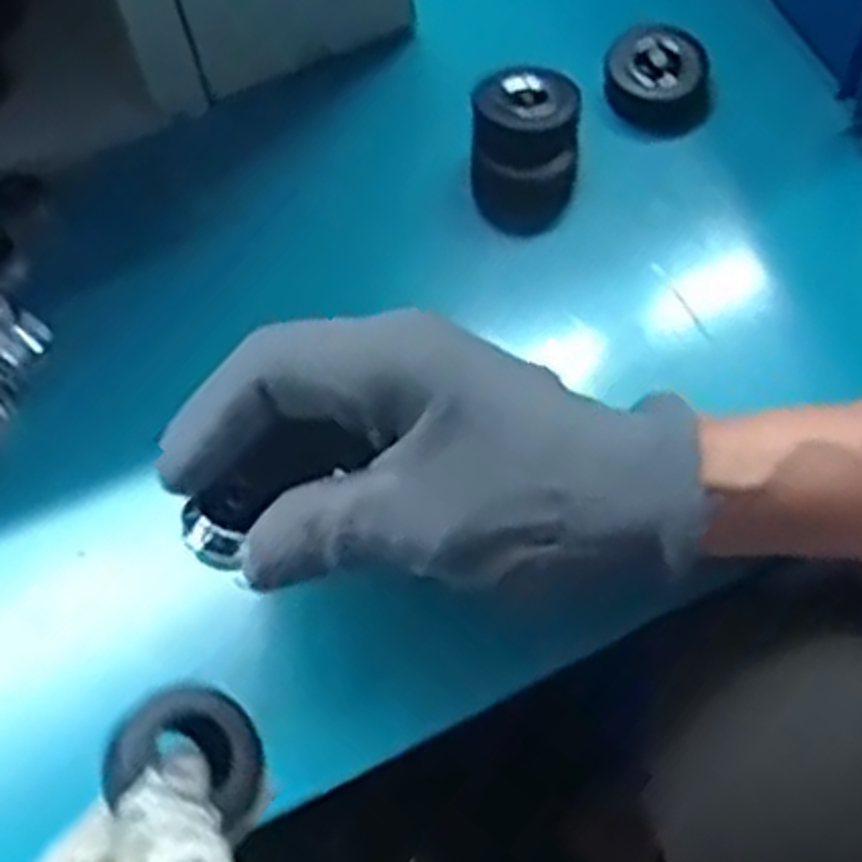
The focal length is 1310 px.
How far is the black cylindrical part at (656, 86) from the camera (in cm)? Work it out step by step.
Edge pixels: (656, 23), (657, 135)
Real size ≈ 4.2 cm
Size in pixels = √((657 - 656)² + (135 - 23)²) = 112 px
Depth = focal length × real size / size in pixels = 1310 × 4.2 / 112 = 49.1 cm
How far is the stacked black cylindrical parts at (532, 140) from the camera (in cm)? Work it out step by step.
Edge pixels: (525, 65), (525, 235)
Real size ≈ 6.2 cm
Size in pixels = 235 - 65 = 170 px
Depth = focal length × real size / size in pixels = 1310 × 6.2 / 170 = 47.8 cm
